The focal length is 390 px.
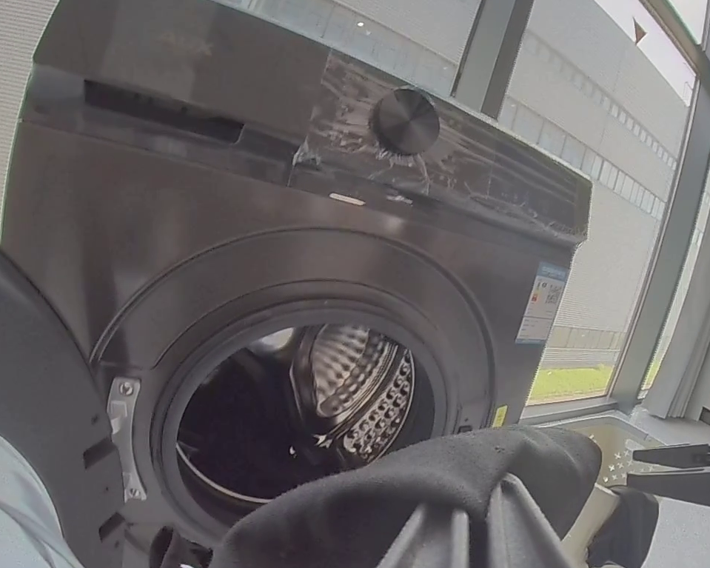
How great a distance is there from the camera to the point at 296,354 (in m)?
0.67

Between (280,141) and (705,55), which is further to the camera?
(705,55)

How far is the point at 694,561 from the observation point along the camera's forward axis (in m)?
0.65

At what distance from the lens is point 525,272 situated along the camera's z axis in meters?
0.42

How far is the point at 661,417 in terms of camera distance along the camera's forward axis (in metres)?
1.67

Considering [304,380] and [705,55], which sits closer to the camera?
[304,380]

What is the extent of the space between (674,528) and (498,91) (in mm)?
1442

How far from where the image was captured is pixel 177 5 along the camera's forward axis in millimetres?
238

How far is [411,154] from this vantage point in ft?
1.04

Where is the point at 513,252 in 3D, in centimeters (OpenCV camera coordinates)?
(17.5, -3.5, 40.3)

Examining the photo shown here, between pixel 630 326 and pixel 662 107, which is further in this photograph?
pixel 630 326

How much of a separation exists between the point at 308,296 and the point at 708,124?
2.40 metres

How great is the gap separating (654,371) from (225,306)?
2.30 m

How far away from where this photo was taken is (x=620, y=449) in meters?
0.71

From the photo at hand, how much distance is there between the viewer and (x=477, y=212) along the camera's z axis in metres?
0.37

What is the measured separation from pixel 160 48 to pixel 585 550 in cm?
90.6

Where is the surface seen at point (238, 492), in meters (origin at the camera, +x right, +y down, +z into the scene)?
(-0.158, 0.259, 0.465)
